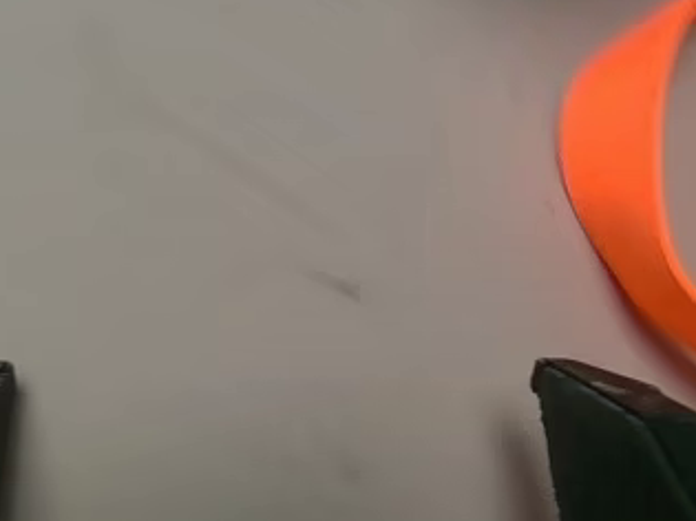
Estimate how far from the lens the orange strap near (621, 166) is.
A. 0.32 m
B. 0.18 m
C. 0.57 m
=> B
I'm trying to figure out how much farther back the spot at pixel (405, 40) is than the spot at pixel (372, 332). Any idea (meters)? Roughly is fine.
=> 0.03 m.
the depth at the spot at pixel (261, 73)?
A. 0.65 m
B. 1.29 m
C. 0.33 m
D. 0.17 m
=> D
Q: distance between the orange strap near (621, 166) and the spot at pixel (27, 67)?
A. 0.11 m
B. 0.07 m
=> A
